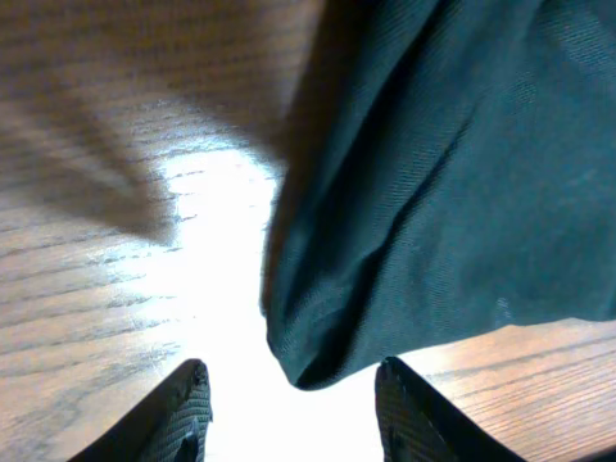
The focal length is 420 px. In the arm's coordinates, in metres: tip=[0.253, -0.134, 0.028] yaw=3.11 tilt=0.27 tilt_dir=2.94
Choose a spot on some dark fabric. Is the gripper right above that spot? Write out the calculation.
Dark fabric: pixel (499, 212)
Where the gripper would land: (256, 280)
Gap right in the picture: about 0.082 m
Gap up in the picture: about 0.016 m
Picture right, in the arm's axes = (cos(yaw), sin(yaw)) = (cos(3.11), sin(3.11)) = (-1.000, 0.032)
Picture up, in the arm's axes = (-sin(yaw), cos(yaw)) = (-0.032, -1.000)
Move = gap right * picture right + gap up * picture up = 0.082 * (-1.000, 0.032) + 0.016 * (-0.032, -1.000) = (-0.083, -0.013) m
New position = tip + move = (0.253, -0.134) + (-0.083, -0.013) = (0.170, -0.147) m
Length of the move = sqrt((-0.083)^2 + (-0.013)^2) = 0.084 m
Lined up (within 0.02 m)? 0.084 >= 0.02, so no
